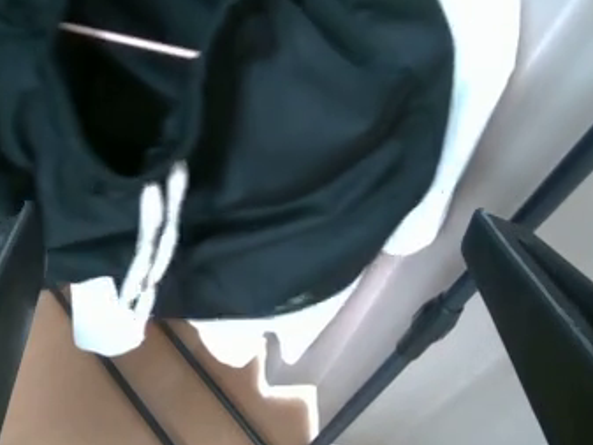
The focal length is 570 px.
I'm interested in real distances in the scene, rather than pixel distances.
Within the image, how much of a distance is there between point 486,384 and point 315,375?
0.390 meters

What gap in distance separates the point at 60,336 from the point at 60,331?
0.013 metres

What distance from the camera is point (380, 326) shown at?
37.28 inches

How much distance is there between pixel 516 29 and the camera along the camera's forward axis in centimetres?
55.3

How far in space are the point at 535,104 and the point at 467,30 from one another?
122 millimetres

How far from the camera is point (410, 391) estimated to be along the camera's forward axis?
3.353 feet

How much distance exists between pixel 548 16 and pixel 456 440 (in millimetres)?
688

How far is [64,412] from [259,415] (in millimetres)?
432

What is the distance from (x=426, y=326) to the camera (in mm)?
549

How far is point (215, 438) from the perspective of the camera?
1.203m

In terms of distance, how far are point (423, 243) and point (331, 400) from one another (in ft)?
1.953

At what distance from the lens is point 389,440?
3.861ft

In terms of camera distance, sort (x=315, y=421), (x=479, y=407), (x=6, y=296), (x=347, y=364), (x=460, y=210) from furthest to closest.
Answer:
1. (x=315, y=421)
2. (x=347, y=364)
3. (x=479, y=407)
4. (x=460, y=210)
5. (x=6, y=296)

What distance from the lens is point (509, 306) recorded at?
0.409 feet

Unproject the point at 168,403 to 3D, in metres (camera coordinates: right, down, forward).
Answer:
(-0.286, 0.402, 1.217)

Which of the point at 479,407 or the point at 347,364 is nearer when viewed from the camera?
the point at 479,407

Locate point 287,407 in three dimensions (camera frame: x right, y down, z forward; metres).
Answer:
(-0.023, 0.425, 1.300)

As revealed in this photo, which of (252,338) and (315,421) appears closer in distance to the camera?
(252,338)

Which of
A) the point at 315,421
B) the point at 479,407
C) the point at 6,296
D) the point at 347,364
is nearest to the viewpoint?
the point at 6,296

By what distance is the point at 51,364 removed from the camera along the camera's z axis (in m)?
1.203

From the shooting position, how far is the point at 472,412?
945 millimetres

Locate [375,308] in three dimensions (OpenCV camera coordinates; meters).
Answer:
(0.125, 0.140, 0.944)
